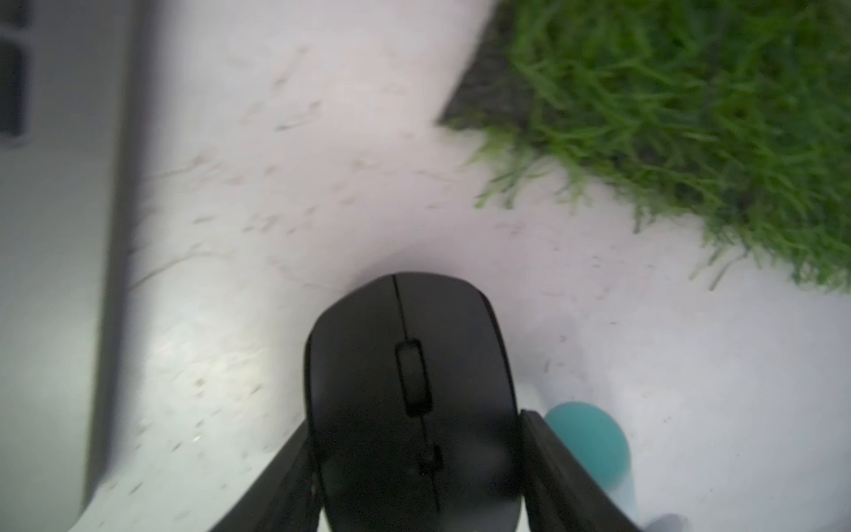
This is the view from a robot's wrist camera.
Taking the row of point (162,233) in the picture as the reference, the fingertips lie below it.
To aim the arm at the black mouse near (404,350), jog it 0.2 inches left and 1.4 inches up.
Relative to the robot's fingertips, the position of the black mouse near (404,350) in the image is higher.
